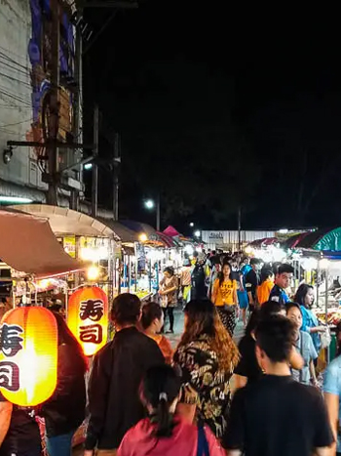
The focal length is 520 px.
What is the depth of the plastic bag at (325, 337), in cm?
922.7
